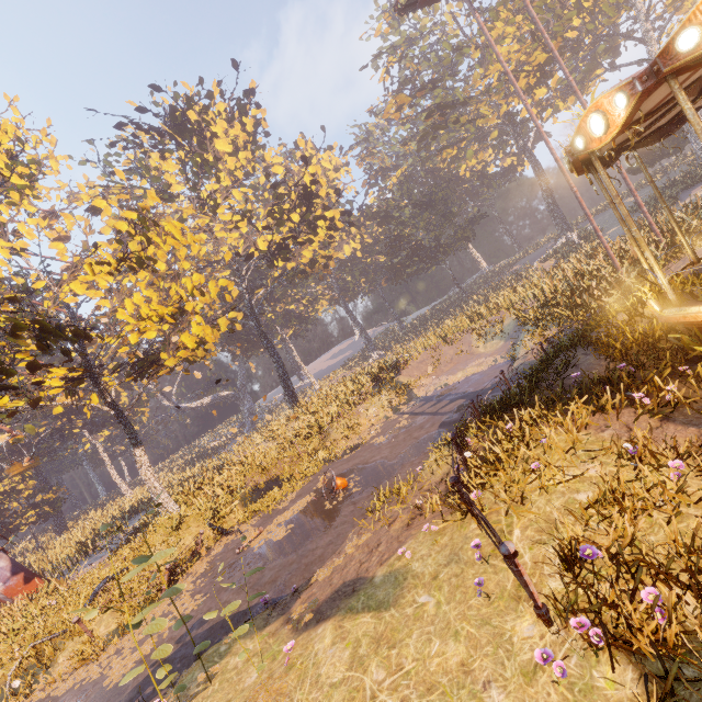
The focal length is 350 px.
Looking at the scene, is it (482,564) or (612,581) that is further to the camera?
(482,564)

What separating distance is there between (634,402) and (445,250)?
40.9m

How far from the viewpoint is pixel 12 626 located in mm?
13344

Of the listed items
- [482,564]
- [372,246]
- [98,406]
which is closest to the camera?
[482,564]

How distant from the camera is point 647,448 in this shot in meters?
4.62

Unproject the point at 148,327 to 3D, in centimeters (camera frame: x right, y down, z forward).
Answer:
(-873, -102, 1513)

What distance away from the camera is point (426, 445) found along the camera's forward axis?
1209cm

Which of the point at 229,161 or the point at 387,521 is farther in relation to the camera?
the point at 229,161

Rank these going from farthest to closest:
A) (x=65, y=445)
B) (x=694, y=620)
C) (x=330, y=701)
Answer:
(x=65, y=445)
(x=330, y=701)
(x=694, y=620)

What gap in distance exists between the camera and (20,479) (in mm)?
35188

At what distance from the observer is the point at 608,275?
1415 centimetres

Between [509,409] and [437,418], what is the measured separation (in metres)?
5.77

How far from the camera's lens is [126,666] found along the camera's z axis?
8344 millimetres

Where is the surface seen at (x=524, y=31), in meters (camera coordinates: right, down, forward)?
(17.32, -31.85, 34.97)

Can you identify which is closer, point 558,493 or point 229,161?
point 558,493

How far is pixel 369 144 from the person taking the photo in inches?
2611

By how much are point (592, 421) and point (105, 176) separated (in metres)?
36.0

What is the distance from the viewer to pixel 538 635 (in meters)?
3.56

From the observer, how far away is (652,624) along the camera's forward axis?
9.74 feet

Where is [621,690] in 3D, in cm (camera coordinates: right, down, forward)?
(220, 276, 286)

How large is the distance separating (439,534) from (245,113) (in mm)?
37720

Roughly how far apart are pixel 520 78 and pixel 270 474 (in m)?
41.5

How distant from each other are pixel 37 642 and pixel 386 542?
36.6ft
